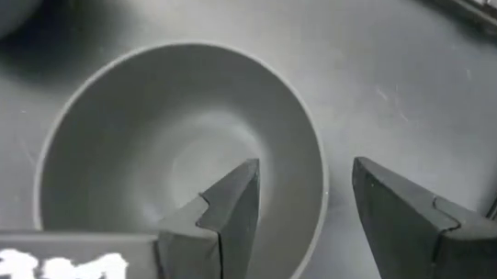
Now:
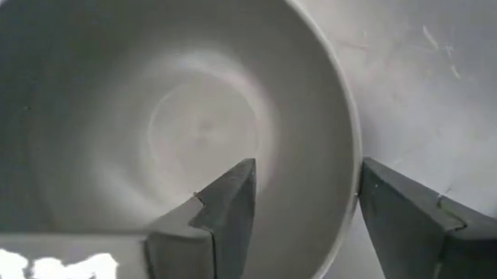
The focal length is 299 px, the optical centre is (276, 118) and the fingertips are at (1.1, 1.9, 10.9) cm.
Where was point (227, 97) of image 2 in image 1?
[232, 144]
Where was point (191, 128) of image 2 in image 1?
[206, 168]
